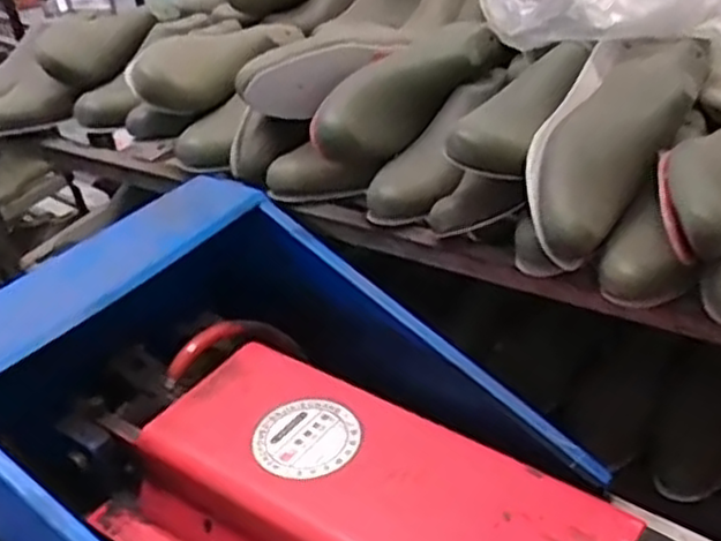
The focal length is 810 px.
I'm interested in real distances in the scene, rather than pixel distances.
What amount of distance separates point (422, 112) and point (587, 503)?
1.578 feet

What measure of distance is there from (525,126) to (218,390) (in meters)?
0.389

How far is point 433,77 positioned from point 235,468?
0.471 metres

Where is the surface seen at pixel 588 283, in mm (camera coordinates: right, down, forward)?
(224, 14, 786)

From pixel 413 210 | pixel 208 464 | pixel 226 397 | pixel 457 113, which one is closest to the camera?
pixel 208 464

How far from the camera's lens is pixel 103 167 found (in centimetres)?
108.1

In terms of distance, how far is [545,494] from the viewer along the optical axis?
0.639 m

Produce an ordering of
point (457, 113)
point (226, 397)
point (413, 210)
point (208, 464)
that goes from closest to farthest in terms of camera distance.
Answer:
point (208, 464) < point (226, 397) < point (413, 210) < point (457, 113)

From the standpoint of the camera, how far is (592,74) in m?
0.839

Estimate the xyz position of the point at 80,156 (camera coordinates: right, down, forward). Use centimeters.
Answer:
(-36.0, -14.2, 108.0)

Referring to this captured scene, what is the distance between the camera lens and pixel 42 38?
1050 mm

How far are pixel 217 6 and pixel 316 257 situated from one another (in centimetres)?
59.7

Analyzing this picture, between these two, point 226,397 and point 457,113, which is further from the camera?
point 457,113

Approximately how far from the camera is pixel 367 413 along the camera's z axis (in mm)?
735

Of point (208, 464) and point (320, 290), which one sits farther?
point (320, 290)

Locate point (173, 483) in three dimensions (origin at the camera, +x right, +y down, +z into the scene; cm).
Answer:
(-17.1, 19.6, 72.6)

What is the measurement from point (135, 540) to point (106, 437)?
0.331 feet

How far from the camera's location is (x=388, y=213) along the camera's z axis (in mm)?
856

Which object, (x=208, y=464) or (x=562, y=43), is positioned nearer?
(x=208, y=464)

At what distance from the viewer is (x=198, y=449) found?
71.6 centimetres

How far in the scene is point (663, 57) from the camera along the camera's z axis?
32.20 inches

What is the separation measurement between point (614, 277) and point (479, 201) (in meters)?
0.159

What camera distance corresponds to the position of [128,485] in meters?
0.779
